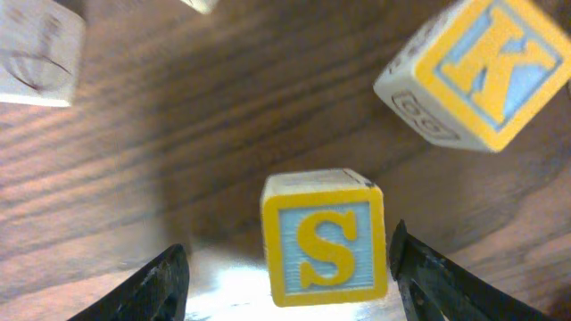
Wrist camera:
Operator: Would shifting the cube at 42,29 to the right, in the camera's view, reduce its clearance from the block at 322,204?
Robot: Yes.
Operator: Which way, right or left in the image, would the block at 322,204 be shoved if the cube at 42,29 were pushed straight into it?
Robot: Right.
